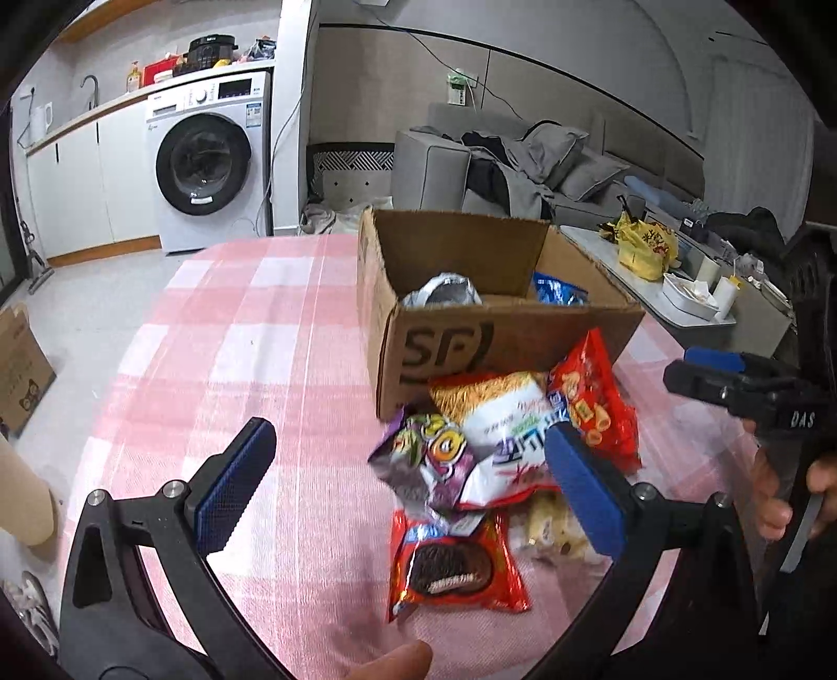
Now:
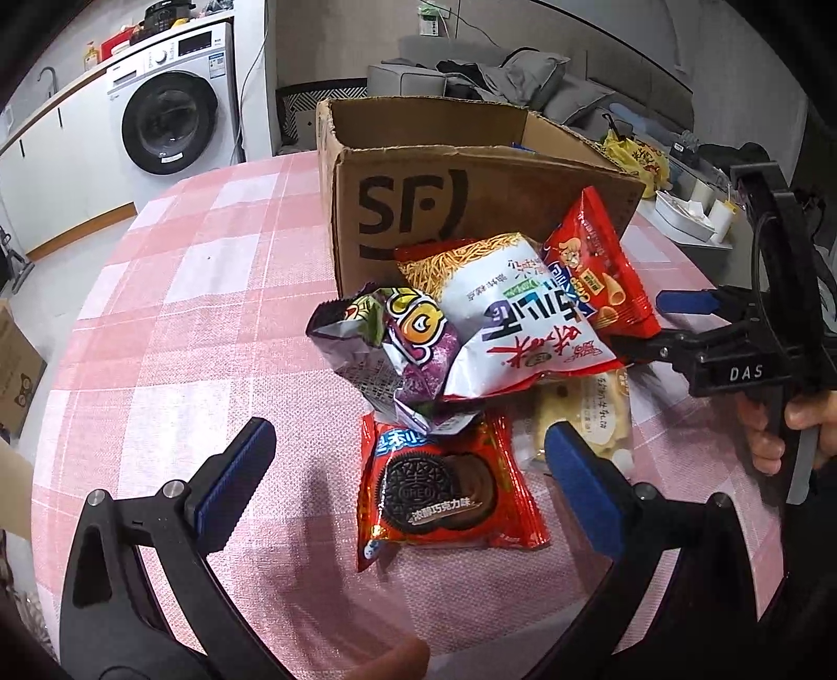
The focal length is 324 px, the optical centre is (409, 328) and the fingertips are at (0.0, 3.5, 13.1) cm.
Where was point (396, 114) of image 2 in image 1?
[433, 228]
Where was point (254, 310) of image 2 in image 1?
[297, 406]
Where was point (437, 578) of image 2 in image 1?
[443, 630]
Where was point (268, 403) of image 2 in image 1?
[312, 491]
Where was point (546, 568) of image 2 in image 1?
[528, 625]
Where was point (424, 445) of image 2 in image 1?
[443, 537]
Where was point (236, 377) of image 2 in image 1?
[283, 466]
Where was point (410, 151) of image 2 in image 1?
[451, 310]
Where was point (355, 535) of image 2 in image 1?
[386, 597]
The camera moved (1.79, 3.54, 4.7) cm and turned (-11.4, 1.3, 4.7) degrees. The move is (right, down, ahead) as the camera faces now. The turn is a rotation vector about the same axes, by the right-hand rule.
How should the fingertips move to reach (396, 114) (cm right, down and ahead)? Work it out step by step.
Match in image 1: (433, 228)
Lens distortion: too large to triangulate
Estimated depth ≈ 22.9 cm
Right of the camera ≈ -1.1 cm
Down from the camera ≈ -18.1 cm
Offset = (right, down, depth) − fingertips = (-1.1, -18.1, 22.9) − (0.0, 3.5, 13.1) = (-1.1, -21.6, 9.8) cm
Between the fingers? no
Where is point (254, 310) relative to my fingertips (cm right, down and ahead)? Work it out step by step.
Match in image 1: (297, 406)
Lens distortion: too large to triangulate
Estimated depth ≈ 22.2 cm
Right of the camera ≈ -11.6 cm
Down from the camera ≈ -1.3 cm
Offset = (right, down, depth) − fingertips = (-11.6, -1.3, 22.2) − (0.0, 3.5, 13.1) = (-11.6, -4.8, 9.1) cm
Between the fingers? no
